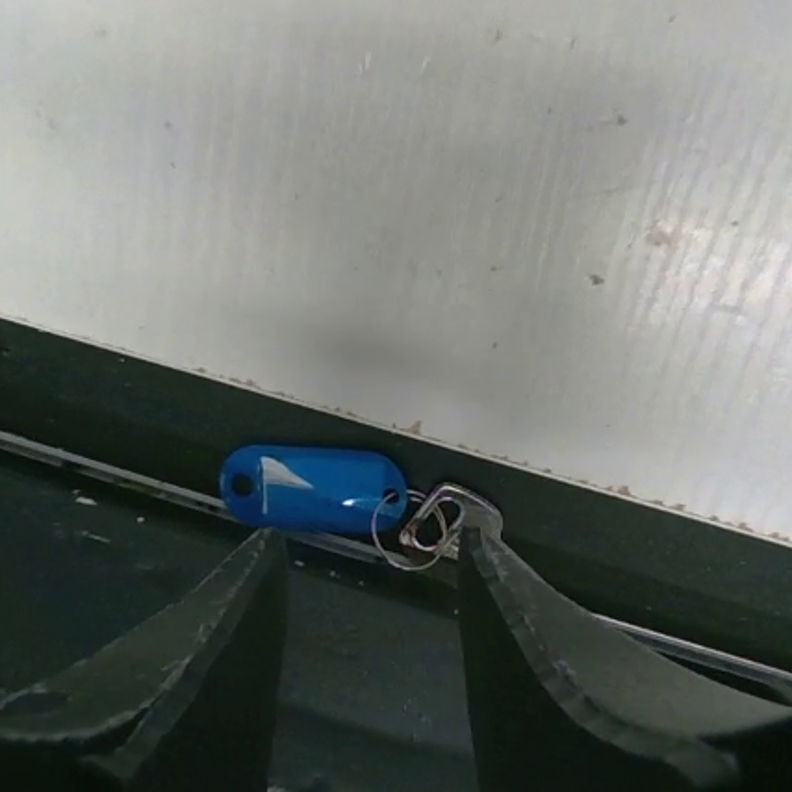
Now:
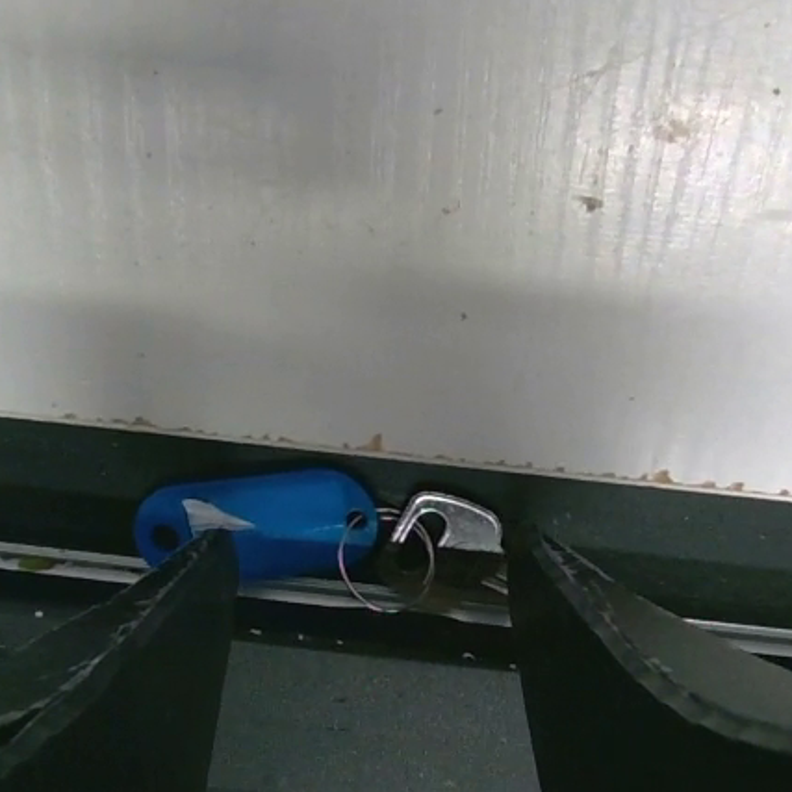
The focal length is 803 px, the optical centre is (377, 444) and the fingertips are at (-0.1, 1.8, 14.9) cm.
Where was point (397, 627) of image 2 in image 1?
[407, 580]
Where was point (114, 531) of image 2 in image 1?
[205, 472]
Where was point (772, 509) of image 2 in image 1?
[703, 530]
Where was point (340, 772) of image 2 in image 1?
[343, 693]
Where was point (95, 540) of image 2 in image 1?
[189, 478]
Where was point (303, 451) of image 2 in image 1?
[362, 426]
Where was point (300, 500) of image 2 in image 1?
[350, 473]
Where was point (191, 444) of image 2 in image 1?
[282, 407]
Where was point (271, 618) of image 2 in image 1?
[313, 556]
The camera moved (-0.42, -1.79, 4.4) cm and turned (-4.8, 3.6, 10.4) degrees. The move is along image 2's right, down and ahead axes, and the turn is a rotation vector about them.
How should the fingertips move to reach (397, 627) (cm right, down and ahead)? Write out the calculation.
In image 1: (407, 580)
Lens distortion: small
Without the rotation = (407, 580) rotated by (4.8, -3.6, -10.4) degrees = (374, 509)
Parallax in y = 509 - 627 = -118 px
Pixels from centre = 509 - 444 = 65 px
Depth = (focal length · move down - pixels from centre · move ahead) / parallax = (803 · (-1.79) - 65 · 4.4) / (-118) = (-1437.37 - 286) / (-118) = -1723.37 / (-118) = 14.6 cm
Right of the camera = (x - centre x) · depth / focal length = (397 - 377) · 14.6 / 803 = 0.4 cm
Down from the camera = (y - centre y) · depth / focal length = (627 - 444) · 14.6 / 803 = 3.3 cm
From the fingertips = (right, down, depth) - fingertips = (0.4, 3.3, 14.6) - (-0.1, 1.8, 14.9) = (0.5, 1.5, -0.3) cm
Between the fingers? yes
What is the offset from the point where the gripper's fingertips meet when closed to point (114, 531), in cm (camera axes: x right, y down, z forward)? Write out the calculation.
In image 1: (205, 472)
Lens distortion: small
Without the rotation = (205, 472) rotated by (4.8, -3.6, -10.4) degrees = (154, 441)
Parallax in y = 441 - 531 = -90 px
Pixels from centre = 441 - 444 = -3 px
Depth = (focal length · move down - pixels from centre · move ahead) / parallax = (803 · (-1.79) - (-3) · 4.4) / (-90) = (-1437.37 - (-13.2)) / (-90) = -1424.17 / (-90) = 15.8 cm
Right of the camera = (x - centre x) · depth / focal length = (114 - 377) · 15.8 / 803 = -5.2 cm
Down from the camera = (y - centre y) · depth / focal length = (531 - 444) · 15.8 / 803 = 1.7 cm
From the fingertips = (right, down, depth) - fingertips = (-5.2, 1.7, 15.8) - (-0.1, 1.8, 14.9) = (-5.1, -0.1, 0.9) cm
Between the fingers? no
